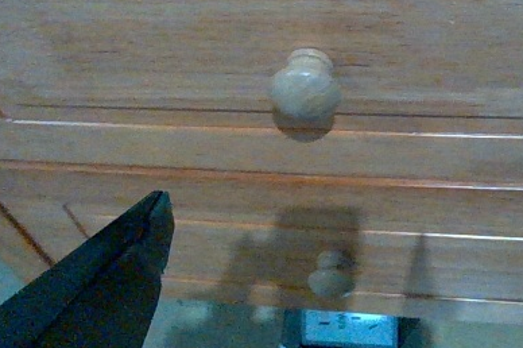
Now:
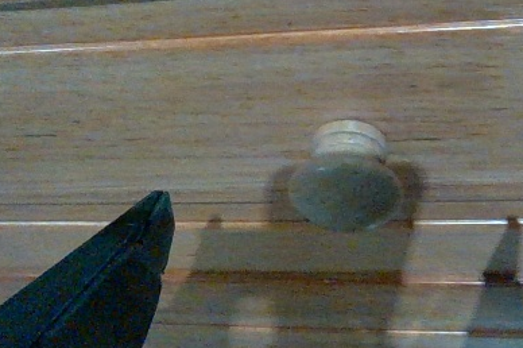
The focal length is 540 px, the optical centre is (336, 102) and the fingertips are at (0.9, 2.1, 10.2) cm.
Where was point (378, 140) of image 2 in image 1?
[328, 63]
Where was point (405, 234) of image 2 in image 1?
[349, 139]
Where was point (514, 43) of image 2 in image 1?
[409, 1]
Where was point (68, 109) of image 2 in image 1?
[128, 33]
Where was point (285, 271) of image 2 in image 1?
[265, 171]
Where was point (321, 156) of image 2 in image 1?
[288, 68]
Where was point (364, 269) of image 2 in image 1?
[322, 168]
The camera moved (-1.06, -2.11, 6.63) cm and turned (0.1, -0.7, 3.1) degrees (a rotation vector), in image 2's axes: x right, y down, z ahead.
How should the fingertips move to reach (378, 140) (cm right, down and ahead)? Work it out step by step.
Match in image 1: (328, 63)
Lens distortion: small
Without the rotation = (328, 63) rotated by (-0.1, 0.7, -3.1) degrees = (333, 64)
Parallax in y = 64 - 140 = -76 px
Pixels from centre = 64 - 102 = -38 px
Depth = (focal length * move down - pixels from centre * move ahead) / parallax = (540 * (-2.11) - (-38) * 6.63) / (-76) = (-1139.4 - (-251.94)) / (-76) = -887.46 / (-76) = 11.7 cm
Right of the camera = (x - centre x) * depth / focal length = (378 - 336) * 11.7 / 540 = 0.9 cm
Down from the camera = (y - centre y) * depth / focal length = (140 - 102) * 11.7 / 540 = 0.8 cm
From the fingertips = (right, down, depth) - fingertips = (0.9, 0.8, 11.7) - (0.9, 2.1, 10.2) = (0.0, -1.3, 1.5) cm
If I closed now, would that point be between the fingertips? no
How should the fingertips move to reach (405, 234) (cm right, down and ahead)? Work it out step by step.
Match in image 1: (349, 139)
Lens distortion: small
Without the rotation = (349, 139) rotated by (-0.1, 0.7, -3.1) degrees = (358, 139)
Parallax in y = 139 - 234 = -95 px
Pixels from centre = 139 - 102 = 37 px
Depth = (focal length * move down - pixels from centre * move ahead) / parallax = (540 * (-2.11) - 37 * 6.63) / (-95) = (-1139.4 - 245.31) / (-95) = -1384.71 / (-95) = 14.6 cm
Right of the camera = (x - centre x) * depth / focal length = (405 - 336) * 14.6 / 540 = 1.9 cm
Down from the camera = (y - centre y) * depth / focal length = (234 - 102) * 14.6 / 540 = 3.6 cm
From the fingertips = (right, down, depth) - fingertips = (1.9, 3.6, 14.6) - (0.9, 2.1, 10.2) = (1.0, 1.5, 4.4) cm
If I closed now, would that point be between the fingertips? no
